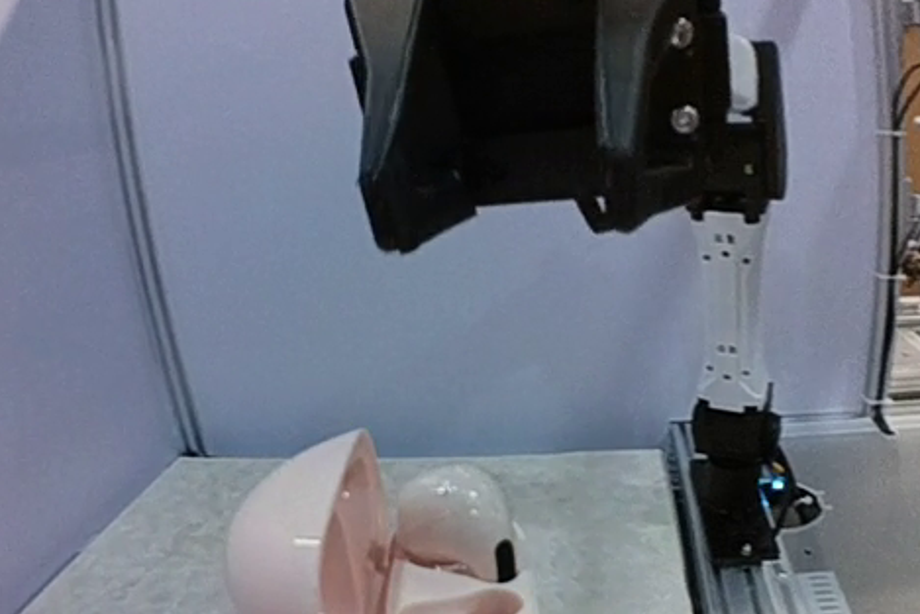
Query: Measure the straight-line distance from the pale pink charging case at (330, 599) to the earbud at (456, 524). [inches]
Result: Best guess: 1.0 in.
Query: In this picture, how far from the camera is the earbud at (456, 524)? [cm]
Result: Depth: 9.2 cm.
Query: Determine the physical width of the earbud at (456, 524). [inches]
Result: 0.6 in wide.
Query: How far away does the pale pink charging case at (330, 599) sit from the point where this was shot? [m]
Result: It's about 0.072 m away.
